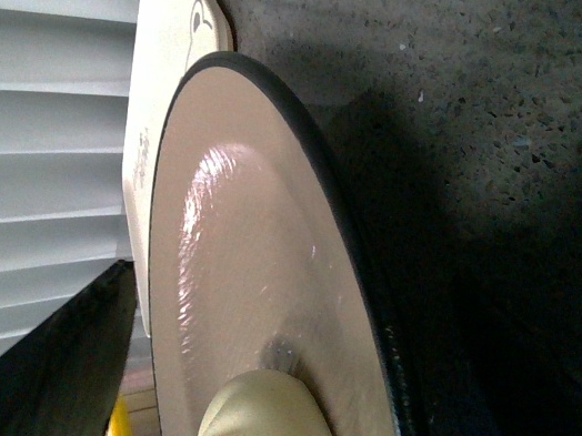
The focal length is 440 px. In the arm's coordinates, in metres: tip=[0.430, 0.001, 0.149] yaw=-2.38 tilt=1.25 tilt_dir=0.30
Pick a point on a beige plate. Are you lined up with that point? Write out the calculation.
Beige plate: at (253, 286)
Going straight down, the gripper lands at: (457, 256)
Gap right in the image ≈ -0.088 m
Gap up in the image ≈ -0.034 m
Image right, in the arm's axes = (cos(yaw), sin(yaw)) = (cos(-2.38), sin(-2.38)) = (-0.724, -0.690)
Image up, in the arm's axes = (-sin(yaw), cos(yaw)) = (0.690, -0.724)
Move = gap right × image right + gap up × image up = -0.088 × (-0.724, -0.690) + (-0.034) × (0.690, -0.724) = (0.040, 0.085) m
Target = tip + move = (0.430, 0.001) + (0.040, 0.085) = (0.470, 0.086) m
Distance to move = √(0.040² + 0.085²) = 0.094 m
Lined up (within 0.02 m)? 0.094 ≥ 0.02, so no
